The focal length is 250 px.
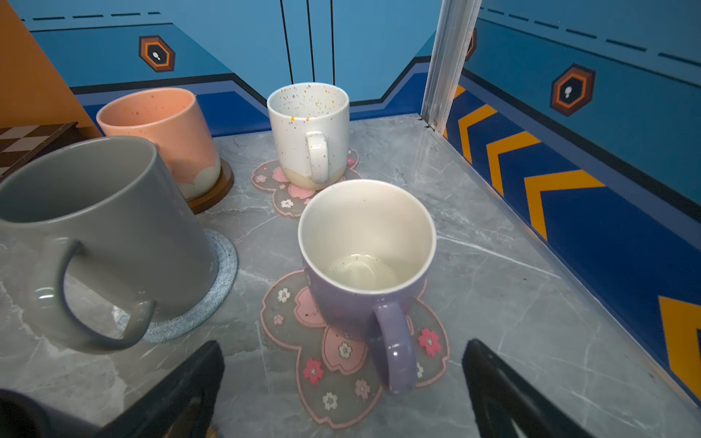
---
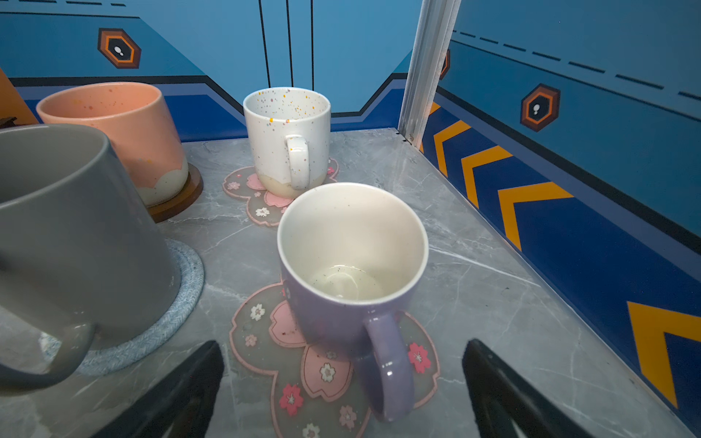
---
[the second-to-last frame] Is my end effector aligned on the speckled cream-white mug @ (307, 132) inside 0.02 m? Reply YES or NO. NO
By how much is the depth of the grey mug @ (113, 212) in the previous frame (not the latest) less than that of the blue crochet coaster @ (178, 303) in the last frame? 0.059 m
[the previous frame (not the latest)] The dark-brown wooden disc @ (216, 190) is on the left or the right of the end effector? left
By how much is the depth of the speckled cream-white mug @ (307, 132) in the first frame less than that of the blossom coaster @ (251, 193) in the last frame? 0.052 m
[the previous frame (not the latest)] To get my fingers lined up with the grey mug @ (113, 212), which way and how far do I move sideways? 0.122 m left
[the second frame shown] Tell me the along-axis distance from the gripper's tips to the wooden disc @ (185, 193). 0.197 m
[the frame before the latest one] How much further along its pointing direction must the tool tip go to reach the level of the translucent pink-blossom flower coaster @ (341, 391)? 0.040 m
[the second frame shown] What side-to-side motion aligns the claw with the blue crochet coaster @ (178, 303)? 0.126 m left
